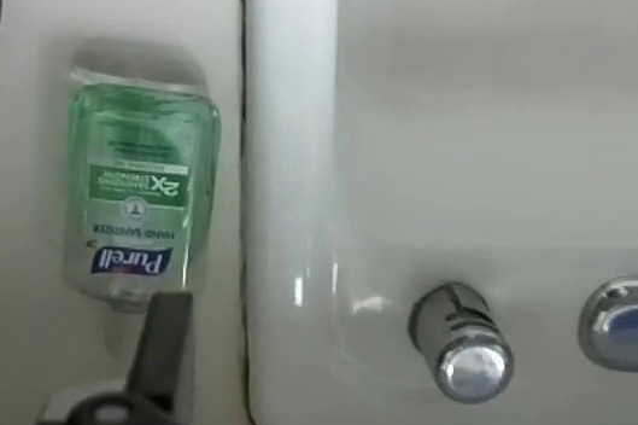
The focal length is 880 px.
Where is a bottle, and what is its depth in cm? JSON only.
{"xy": [145, 131], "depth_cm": 41.2}
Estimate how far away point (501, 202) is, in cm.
47.7
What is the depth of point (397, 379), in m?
0.50
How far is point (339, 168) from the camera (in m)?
0.46
